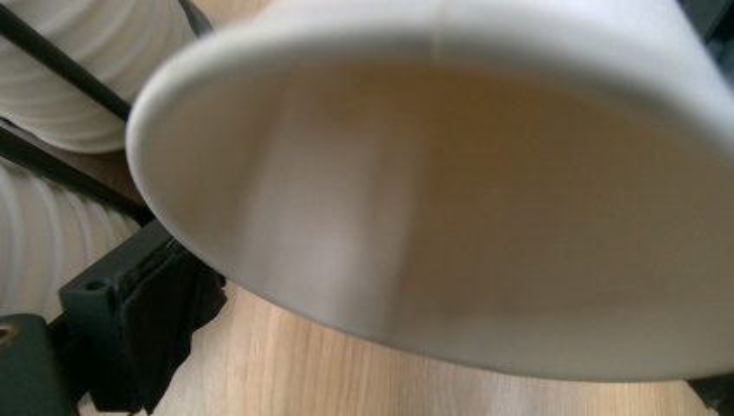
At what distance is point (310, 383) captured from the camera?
0.169m

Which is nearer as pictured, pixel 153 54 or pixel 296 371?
pixel 153 54

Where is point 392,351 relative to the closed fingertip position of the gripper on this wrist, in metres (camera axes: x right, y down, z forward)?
(0.002, 0.061, 0.063)

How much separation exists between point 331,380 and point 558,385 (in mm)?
109

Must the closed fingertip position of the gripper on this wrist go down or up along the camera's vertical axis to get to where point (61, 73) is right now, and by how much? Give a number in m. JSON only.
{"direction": "up", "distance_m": 0.048}

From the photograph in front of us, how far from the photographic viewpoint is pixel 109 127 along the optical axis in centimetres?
15.5

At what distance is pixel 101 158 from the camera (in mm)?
172

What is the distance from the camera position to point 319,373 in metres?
0.171

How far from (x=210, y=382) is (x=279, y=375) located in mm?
30

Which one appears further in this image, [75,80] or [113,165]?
[113,165]

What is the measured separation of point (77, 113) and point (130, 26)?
40mm

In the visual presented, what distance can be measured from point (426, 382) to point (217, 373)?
0.313 feet

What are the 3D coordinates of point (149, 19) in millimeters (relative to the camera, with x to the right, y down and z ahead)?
(-79, -69, 137)

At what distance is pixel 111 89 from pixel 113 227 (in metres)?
0.051

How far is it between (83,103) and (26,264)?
0.225ft

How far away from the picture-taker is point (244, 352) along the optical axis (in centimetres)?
17.0

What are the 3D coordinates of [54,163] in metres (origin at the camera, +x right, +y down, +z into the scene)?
(-0.093, -0.013, 0.111)

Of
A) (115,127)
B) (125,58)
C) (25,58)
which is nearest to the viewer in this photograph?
(25,58)

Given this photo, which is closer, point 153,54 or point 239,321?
point 153,54

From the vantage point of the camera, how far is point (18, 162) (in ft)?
0.329

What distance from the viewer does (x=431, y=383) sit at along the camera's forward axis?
17.4cm

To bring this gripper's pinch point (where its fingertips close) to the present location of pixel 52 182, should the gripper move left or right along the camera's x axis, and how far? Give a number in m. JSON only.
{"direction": "left", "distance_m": 0.108}

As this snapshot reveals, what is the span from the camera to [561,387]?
0.586 feet

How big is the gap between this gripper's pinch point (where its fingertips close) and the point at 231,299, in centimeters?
10.3

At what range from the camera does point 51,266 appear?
10.4 cm

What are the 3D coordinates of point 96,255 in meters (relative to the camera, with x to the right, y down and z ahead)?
(-0.089, 0.016, 0.123)

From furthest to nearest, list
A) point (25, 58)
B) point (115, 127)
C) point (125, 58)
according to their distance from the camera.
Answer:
point (115, 127) → point (125, 58) → point (25, 58)
